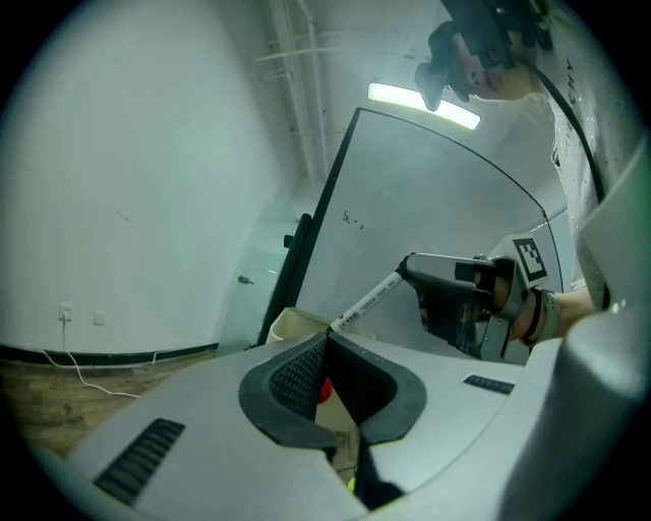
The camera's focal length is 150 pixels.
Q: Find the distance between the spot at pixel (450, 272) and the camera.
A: Roughly 5.4 inches.
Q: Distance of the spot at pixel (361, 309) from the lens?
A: I'd estimate 6.7 inches.
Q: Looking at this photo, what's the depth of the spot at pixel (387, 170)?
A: That's 13.4 inches.
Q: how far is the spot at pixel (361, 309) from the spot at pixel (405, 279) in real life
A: Straight line: 2.6 inches.
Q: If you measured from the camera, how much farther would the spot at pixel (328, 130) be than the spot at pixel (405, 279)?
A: Around 75.4 inches, I think.
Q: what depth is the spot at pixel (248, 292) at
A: Roughly 81.1 inches from the viewpoint.
